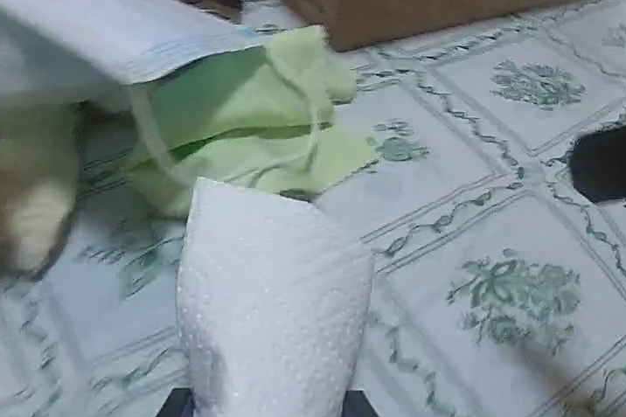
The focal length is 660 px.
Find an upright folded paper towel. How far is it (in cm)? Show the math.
Pixel: (274, 339)
Edge pixels: (189, 379), (343, 396)
Span in the image = √((343 − 189)² + (396 − 379)²) = 155 px
Physical span ≈ 3.4 cm
Distance = focal length × physical span / span in the image = 660 × 3.4 / 155 = 14.5 cm
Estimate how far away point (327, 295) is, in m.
0.157
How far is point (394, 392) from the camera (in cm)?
19.7
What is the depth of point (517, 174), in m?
0.257
